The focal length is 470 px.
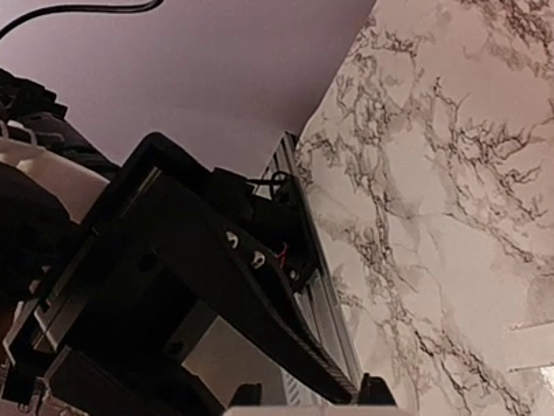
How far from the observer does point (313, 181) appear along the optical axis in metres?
0.610

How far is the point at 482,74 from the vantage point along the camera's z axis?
0.351 m

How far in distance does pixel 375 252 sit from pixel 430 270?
0.085 metres

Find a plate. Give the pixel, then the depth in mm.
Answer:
(549, 344), 225 mm

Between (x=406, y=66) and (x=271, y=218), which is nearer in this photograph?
(x=406, y=66)

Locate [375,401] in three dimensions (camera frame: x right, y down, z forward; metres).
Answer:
(0.018, 0.036, 0.082)

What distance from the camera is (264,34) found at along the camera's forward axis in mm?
667

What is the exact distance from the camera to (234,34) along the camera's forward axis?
0.662 metres

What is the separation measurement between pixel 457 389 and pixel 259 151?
561 millimetres

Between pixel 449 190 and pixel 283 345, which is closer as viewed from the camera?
pixel 283 345

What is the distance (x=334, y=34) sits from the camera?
674 mm

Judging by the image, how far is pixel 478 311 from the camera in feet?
0.945

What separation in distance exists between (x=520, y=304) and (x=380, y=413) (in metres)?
0.225

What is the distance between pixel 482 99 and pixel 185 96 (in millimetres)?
486

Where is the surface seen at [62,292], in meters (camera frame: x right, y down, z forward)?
(-0.070, 0.029, 0.143)

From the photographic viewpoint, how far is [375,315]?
0.396 m

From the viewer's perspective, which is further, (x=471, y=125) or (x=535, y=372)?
(x=471, y=125)

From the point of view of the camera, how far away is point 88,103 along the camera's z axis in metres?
0.700
